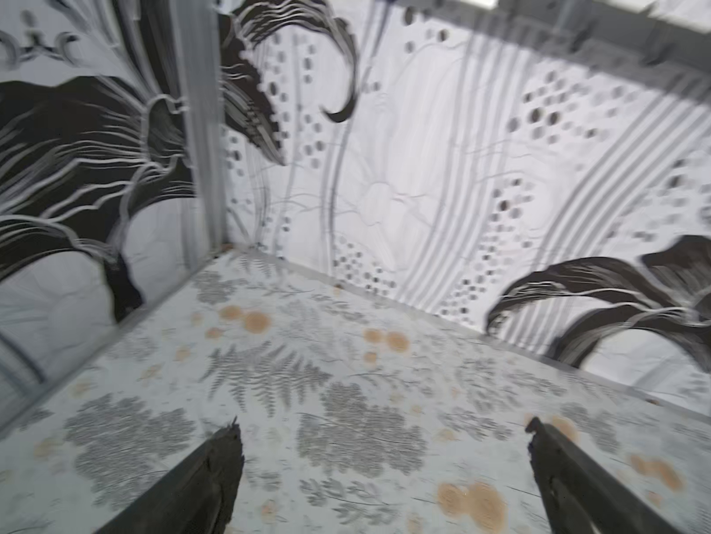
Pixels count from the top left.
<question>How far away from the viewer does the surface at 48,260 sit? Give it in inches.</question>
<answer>13.9 in</answer>
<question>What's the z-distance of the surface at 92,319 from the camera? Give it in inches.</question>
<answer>16.7 in</answer>
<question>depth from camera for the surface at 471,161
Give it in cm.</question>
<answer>40.8 cm</answer>
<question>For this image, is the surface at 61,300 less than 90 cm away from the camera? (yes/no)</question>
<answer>yes</answer>
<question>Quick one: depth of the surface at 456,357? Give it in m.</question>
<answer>0.461 m</answer>
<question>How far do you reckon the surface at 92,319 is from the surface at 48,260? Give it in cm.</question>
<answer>10.0 cm</answer>
